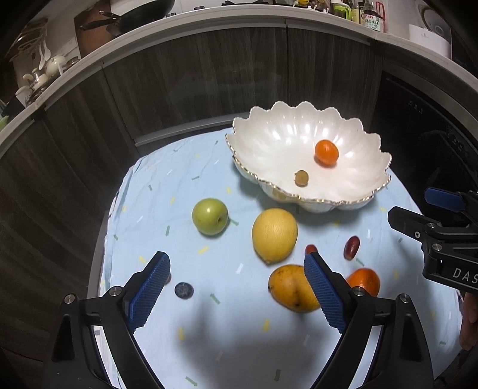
Which lies at a shorter distance from the camera: the blueberry at 183,289 or the brown fruit at 289,288? Answer in a sentence. -> The closer one is the brown fruit.
Give me the width of the green apple at 209,212, please. I need it in cm. Answer in a sentence. -> I'd put it at 4.7 centimeters.
Which of these is closer to the viewer: the green apple at 209,212 or the light blue cloth at 233,343? Answer in a sentence. -> That would be the light blue cloth.
